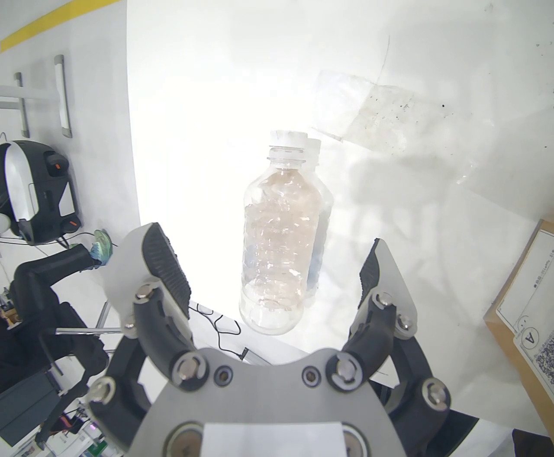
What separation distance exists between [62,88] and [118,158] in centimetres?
63.0

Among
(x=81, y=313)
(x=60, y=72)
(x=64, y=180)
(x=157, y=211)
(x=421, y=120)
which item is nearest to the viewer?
(x=421, y=120)

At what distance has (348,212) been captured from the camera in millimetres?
190

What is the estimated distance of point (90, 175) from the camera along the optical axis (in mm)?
1305

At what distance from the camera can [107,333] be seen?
1130mm

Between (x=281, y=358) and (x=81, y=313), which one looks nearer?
(x=281, y=358)

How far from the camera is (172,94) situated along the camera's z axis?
0.222 metres

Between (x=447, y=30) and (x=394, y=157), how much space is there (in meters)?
0.092

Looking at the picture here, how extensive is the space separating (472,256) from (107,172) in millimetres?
1617

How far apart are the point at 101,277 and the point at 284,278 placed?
2.020 metres

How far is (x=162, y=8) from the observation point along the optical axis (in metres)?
0.194

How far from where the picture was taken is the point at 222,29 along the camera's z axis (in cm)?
18.1

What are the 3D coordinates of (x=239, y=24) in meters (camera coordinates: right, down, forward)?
(-0.028, -0.186, 0.175)

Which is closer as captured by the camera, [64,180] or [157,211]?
[157,211]

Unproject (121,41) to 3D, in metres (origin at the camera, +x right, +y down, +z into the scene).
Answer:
(-0.717, -0.909, 0.903)

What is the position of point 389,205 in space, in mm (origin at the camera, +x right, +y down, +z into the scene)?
(102, -22, 175)

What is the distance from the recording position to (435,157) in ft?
0.499

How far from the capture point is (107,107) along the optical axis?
3.479 feet

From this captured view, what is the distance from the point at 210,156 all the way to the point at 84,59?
1.530 m

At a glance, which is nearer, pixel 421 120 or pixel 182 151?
pixel 421 120

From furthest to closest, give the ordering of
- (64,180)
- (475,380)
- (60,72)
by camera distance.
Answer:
1. (64,180)
2. (60,72)
3. (475,380)

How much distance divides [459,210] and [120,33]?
1.470 m

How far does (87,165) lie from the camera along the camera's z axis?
1.283 metres
